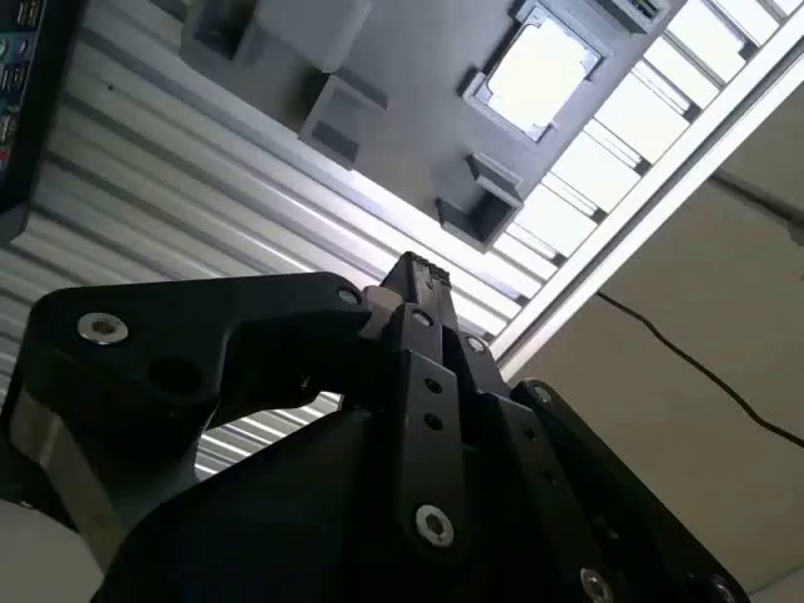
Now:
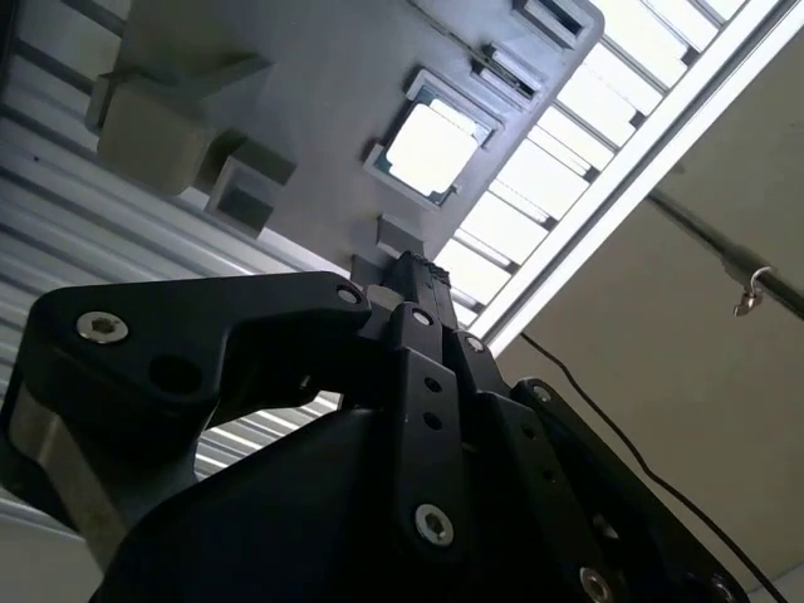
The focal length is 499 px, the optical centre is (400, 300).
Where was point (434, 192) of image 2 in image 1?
[534, 126]
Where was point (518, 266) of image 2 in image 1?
[605, 215]
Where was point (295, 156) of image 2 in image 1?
[389, 88]
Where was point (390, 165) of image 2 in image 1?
[491, 95]
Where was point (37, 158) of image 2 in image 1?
[111, 87]
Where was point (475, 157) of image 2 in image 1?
[578, 90]
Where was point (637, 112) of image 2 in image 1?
[749, 43]
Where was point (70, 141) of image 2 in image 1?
[150, 69]
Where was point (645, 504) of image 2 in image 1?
on the gripper
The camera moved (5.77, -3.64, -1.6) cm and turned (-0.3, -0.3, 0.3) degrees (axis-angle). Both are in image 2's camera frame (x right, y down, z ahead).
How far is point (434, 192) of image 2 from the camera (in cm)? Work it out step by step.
Same point in image 1: (534, 126)
Lens distortion: small
With the camera's turn undone = (534, 126) rotated by (0.3, 0.3, -0.3) degrees = (536, 122)
Disparity in x = 536 − 434 = 102 px
Pixels from centre = 536 − 400 = 136 px
Depth = (focal length × move right − pixels from centre × move ahead) / disparity = (499 × 5.77 − 136 × (-1.6)) / 102 = (2879.23 − (-217.6)) / 102 = 3096.83 / 102 = 30.4 cm
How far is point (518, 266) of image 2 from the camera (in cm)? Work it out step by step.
Same point in image 1: (605, 215)
Lens distortion: small
With the camera's turn undone = (605, 215) rotated by (0.3, 0.3, -0.3) degrees = (608, 211)
Disparity in x = 608 − 518 = 90 px
Pixels from centre = 608 − 400 = 208 px
Depth = (focal length × move right − pixels from centre × move ahead) / disparity = (499 × 5.77 − 208 × (-1.6)) / 90 = (2879.23 − (-332.8)) / 90 = 3212.03 / 90 = 35.7 cm
